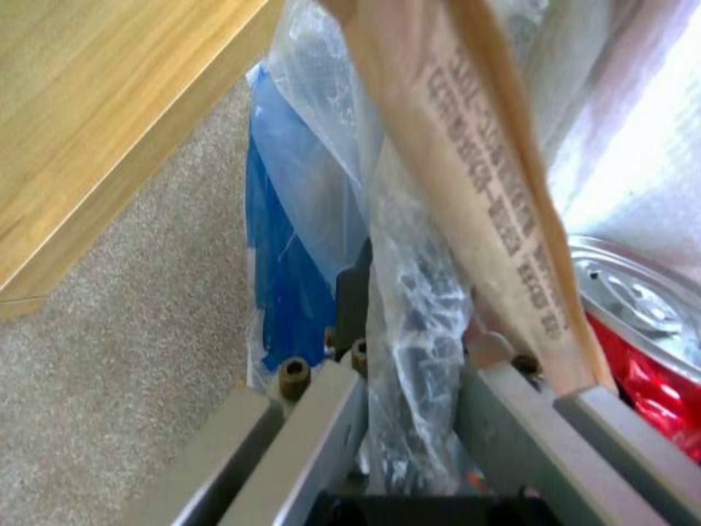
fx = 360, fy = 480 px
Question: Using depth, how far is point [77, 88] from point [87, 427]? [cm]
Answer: About 25.0 centimetres, straight-line.

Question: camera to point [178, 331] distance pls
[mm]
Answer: About 379 millimetres from the camera.

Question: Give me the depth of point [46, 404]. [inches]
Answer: Estimated at 13.9 inches.

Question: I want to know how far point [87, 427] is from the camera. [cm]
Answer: It's about 36.2 centimetres away.

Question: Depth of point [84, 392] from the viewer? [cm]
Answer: Approximately 36.0 centimetres.

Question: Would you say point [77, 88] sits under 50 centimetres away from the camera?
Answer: Yes.

